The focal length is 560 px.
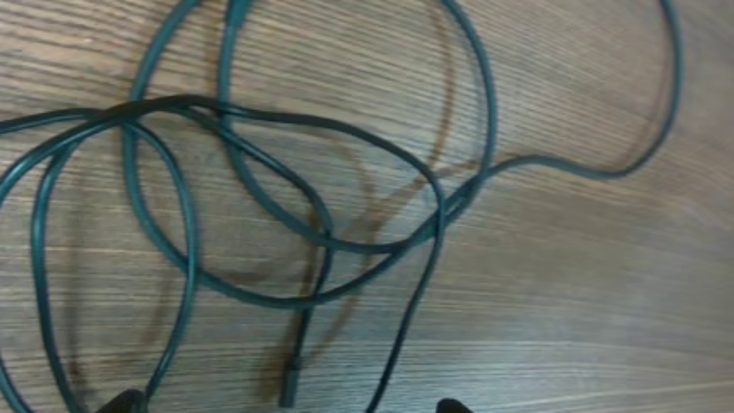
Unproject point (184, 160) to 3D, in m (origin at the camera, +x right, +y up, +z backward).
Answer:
(-0.062, 0.016, -0.184)

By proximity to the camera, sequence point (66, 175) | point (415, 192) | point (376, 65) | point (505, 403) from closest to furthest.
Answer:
point (66, 175) < point (376, 65) < point (415, 192) < point (505, 403)

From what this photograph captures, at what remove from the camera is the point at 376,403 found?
252mm

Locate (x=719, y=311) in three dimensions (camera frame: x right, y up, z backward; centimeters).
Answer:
(25.9, -7.8, -44.2)

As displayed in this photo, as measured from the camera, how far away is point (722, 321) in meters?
0.449

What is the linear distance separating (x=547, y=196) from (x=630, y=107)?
0.258 ft

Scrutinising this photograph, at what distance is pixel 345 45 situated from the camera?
0.706 ft

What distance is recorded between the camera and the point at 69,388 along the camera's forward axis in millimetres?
171

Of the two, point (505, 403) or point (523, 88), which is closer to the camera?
point (523, 88)

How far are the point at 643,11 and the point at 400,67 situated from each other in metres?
0.172

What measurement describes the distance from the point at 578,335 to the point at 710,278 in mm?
149

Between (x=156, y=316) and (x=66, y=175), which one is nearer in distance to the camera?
(x=66, y=175)

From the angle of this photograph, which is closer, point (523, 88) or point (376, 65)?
point (376, 65)

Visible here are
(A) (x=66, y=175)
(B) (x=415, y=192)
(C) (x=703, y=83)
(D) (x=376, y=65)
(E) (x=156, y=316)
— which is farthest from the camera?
(C) (x=703, y=83)

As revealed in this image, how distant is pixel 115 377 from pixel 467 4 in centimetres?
20.6

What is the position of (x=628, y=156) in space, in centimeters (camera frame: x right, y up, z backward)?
(14.8, 2.8, -33.9)

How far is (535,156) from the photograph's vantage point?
0.290m

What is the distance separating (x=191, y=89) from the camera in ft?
0.598

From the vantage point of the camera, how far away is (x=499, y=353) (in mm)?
300

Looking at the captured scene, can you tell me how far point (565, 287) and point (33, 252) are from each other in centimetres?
27.1

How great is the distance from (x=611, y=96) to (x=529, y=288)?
0.373 ft

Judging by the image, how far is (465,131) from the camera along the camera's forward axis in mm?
260

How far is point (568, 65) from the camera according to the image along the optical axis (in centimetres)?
29.5
